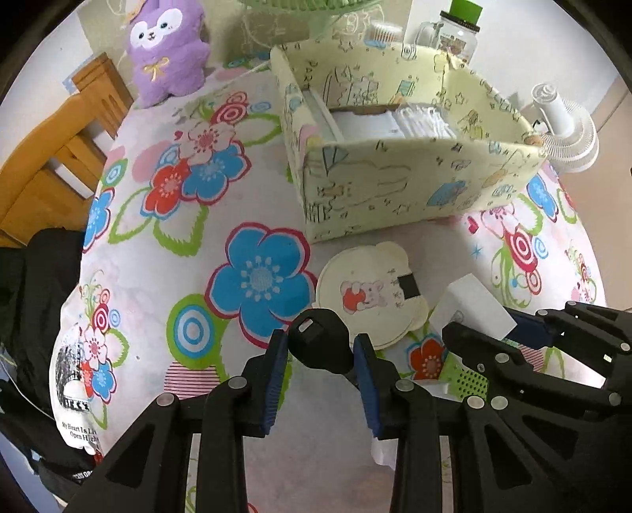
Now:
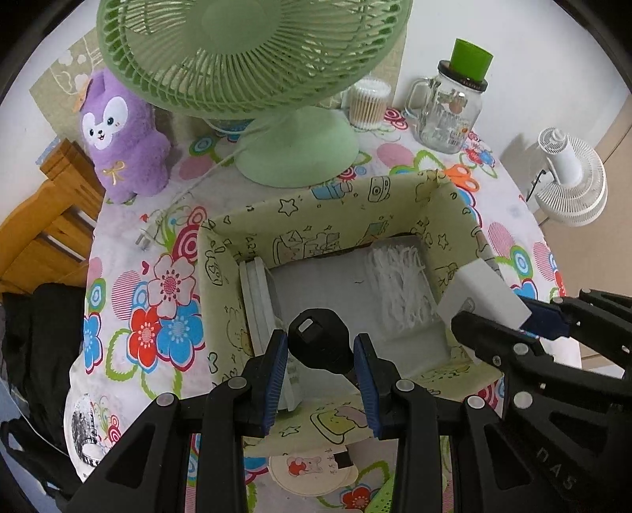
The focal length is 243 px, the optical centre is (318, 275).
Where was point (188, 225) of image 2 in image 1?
[227, 103]
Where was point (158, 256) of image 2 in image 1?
[195, 124]
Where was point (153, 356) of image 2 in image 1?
[175, 200]
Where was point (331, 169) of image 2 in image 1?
hidden
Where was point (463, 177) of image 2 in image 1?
hidden
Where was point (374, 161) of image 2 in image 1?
hidden
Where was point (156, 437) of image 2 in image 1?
on the gripper
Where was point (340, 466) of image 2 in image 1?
[406, 295]
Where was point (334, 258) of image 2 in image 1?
[370, 114]
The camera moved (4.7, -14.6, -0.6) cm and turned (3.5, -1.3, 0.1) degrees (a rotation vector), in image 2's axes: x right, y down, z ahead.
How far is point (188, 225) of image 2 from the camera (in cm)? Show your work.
Match in image 1: (227, 103)
Lens distortion: too large to triangulate
Depth by eye: about 26.1 cm
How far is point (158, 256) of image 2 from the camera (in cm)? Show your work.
Match in image 1: (195, 124)
Lens distortion: too large to triangulate
Depth by eye: about 24.6 cm
